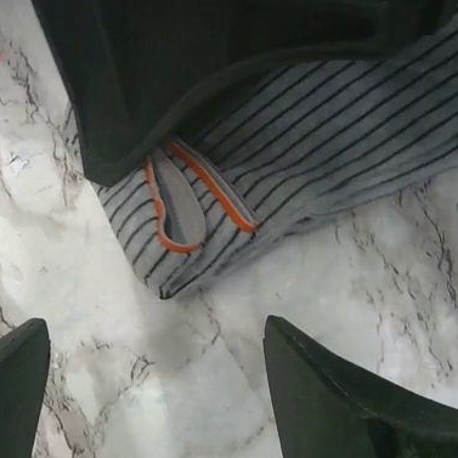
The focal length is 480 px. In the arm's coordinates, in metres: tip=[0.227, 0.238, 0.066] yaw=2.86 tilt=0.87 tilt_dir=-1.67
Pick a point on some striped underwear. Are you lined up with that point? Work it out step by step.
Striped underwear: pixel (307, 142)
Going straight down, the gripper lands at: (186, 310)
Gap right in the image ≈ 0.049 m
Gap up in the image ≈ 0.062 m
Image right, in the arm's axes = (cos(yaw), sin(yaw)) = (cos(2.86), sin(2.86)) = (-0.961, 0.278)
Image up, in the arm's axes = (-sin(yaw), cos(yaw)) = (-0.278, -0.961)
Move = gap right × image right + gap up × image up = 0.049 × (-0.961, 0.278) + 0.062 × (-0.278, -0.961) = (-0.064, -0.046) m
New position = tip + move = (0.227, 0.238) + (-0.064, -0.046) = (0.163, 0.192) m
Length of the move = √((-0.064)² + (-0.046)²) = 0.079 m
Lined up (within 0.02 m)? 0.079 ≥ 0.02, so no
